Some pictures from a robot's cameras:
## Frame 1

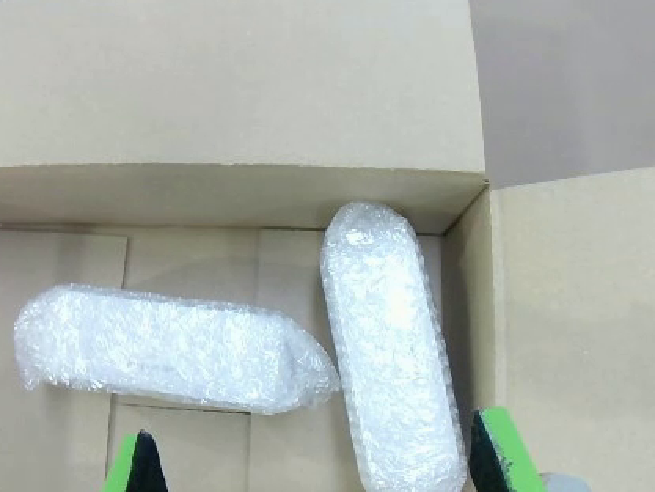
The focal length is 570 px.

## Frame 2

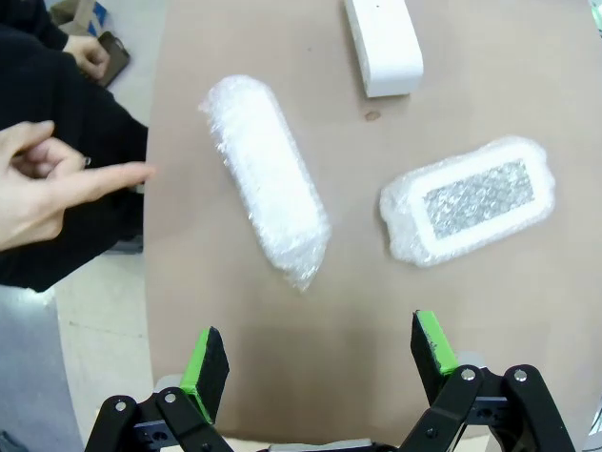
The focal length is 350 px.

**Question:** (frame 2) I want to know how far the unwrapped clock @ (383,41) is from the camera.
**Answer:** About 25.7 centimetres

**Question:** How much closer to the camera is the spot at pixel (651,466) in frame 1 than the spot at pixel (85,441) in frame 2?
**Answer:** 112.8 centimetres

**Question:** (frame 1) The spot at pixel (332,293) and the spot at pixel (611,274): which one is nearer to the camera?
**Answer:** The spot at pixel (611,274)

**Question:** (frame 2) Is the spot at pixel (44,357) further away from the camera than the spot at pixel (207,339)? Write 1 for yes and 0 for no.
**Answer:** 1

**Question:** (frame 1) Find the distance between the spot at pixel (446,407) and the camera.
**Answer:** About 28.3 centimetres

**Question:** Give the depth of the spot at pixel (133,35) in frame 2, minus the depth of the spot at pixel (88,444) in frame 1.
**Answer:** 97.7 centimetres

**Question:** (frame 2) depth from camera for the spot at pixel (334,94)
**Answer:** About 33.1 centimetres

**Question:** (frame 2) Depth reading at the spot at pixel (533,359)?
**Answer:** About 31.2 centimetres

